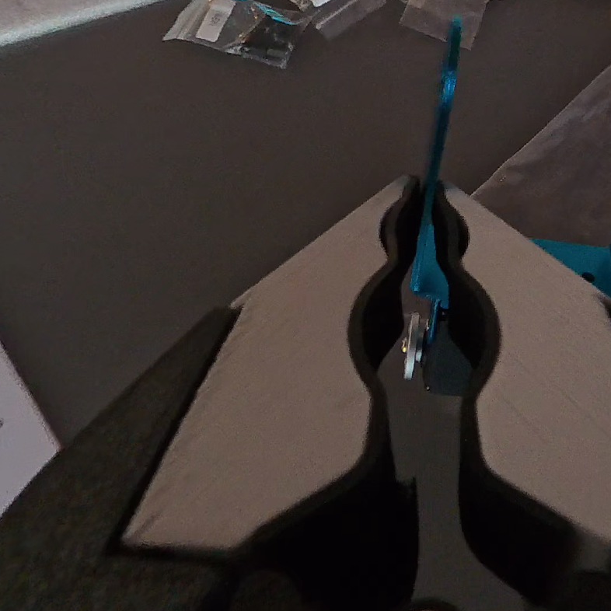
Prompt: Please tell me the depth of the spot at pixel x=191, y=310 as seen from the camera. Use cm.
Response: Estimated at 25.0 centimeters.

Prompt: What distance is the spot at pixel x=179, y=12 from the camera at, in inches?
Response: Maybe 12.6 inches.

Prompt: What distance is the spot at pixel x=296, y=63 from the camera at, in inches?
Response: Roughly 11.9 inches.

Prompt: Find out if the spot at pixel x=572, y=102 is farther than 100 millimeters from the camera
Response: yes

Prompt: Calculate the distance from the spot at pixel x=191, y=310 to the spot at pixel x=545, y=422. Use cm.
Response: Roughly 18.9 centimeters in a straight line.

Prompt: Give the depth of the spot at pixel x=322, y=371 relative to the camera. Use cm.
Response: The depth is 8.6 centimeters.

